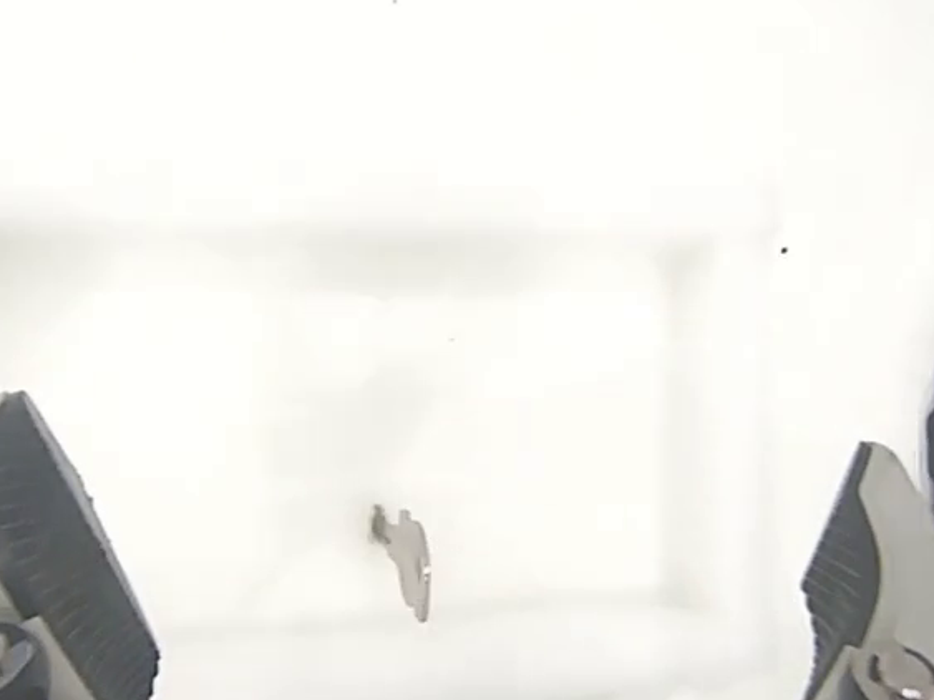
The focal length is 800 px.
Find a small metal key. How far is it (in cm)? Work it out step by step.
Location: (410, 564)
Endpoints: (381, 504), (431, 596)
Span in pixels = √((431 − 381)² + (596 − 504)²) = 105 px
Physical span ≈ 3.3 cm
Depth = focal length × physical span ÷ span in pixels = 800 × 3.3 ÷ 105 = 25.1 cm
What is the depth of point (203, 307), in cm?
23.2
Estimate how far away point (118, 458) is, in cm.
23.0
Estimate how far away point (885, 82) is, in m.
0.309
